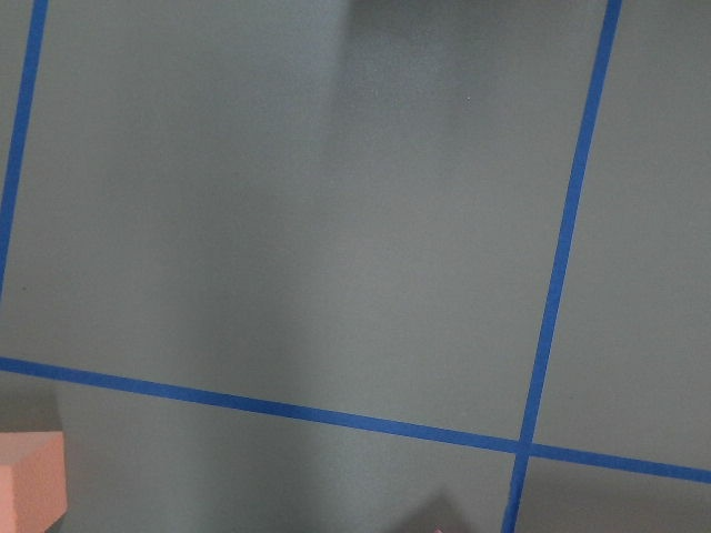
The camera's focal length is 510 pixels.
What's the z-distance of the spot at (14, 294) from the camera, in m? 0.368 metres
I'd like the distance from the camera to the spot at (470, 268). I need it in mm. 374 millimetres
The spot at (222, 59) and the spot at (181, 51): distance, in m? 0.029 metres
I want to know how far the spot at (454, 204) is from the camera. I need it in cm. 37.1 centimetres
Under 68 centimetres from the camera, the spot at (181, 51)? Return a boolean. true
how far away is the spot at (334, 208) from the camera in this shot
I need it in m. 0.370 metres
